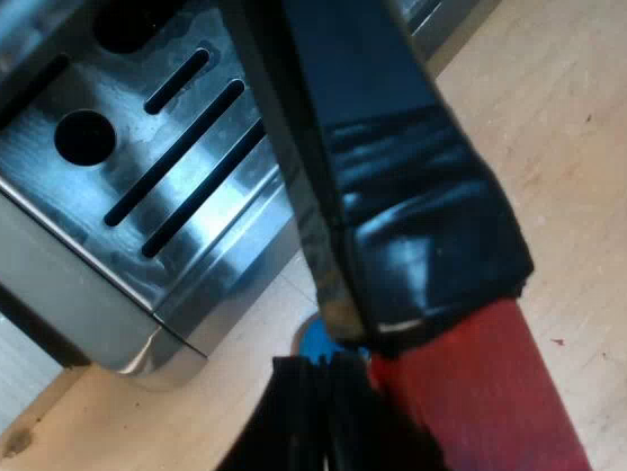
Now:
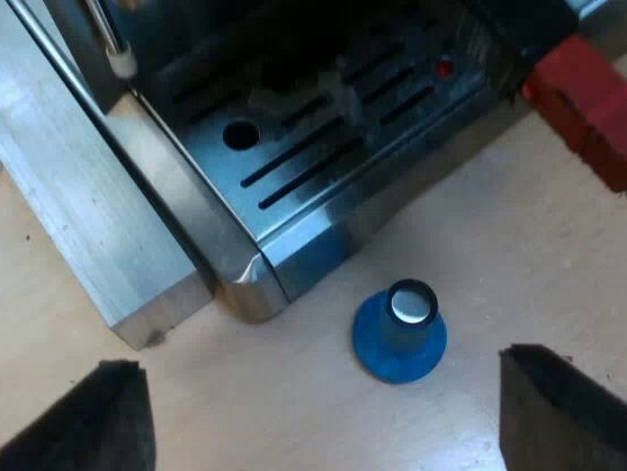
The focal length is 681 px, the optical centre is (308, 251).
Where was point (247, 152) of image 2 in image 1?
[102, 166]
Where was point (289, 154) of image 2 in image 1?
[173, 159]
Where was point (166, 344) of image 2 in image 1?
[35, 445]
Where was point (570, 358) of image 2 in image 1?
[557, 343]
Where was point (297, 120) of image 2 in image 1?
[171, 97]
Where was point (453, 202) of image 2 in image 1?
hidden
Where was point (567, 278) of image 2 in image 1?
[543, 239]
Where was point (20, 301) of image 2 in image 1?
out of view
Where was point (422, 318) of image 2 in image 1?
hidden
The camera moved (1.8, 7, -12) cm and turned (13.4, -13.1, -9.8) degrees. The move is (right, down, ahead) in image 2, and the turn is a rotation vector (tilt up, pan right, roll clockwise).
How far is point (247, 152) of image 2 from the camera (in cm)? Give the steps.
Match in image 1: (102, 166)
Lens distortion: small
Without the rotation = (102, 166) rotated by (-13.4, 13.1, 9.8) degrees = (267, 307)
Parallax in y = 307 - 152 = 155 px
Pixels from centre = 307 - 251 = 56 px
Depth = (focal length · move down - pixels from centre · move ahead) / parallax = (681 · 7 - 56 · (-12)) / 155 = (4767 - (-672)) / 155 = 5439 / 155 = 35.1 cm
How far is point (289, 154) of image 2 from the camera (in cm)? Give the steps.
Match in image 1: (173, 159)
Lens distortion: small
Without the rotation = (173, 159) rotated by (-13.4, 13.1, 9.8) degrees = (334, 311)
Parallax in y = 311 - 154 = 157 px
Pixels from centre = 311 - 251 = 60 px
Depth = (focal length · move down - pixels from centre · move ahead) / parallax = (681 · 7 - 60 · (-12)) / 157 = (4767 - (-720)) / 157 = 5487 / 157 = 34.9 cm
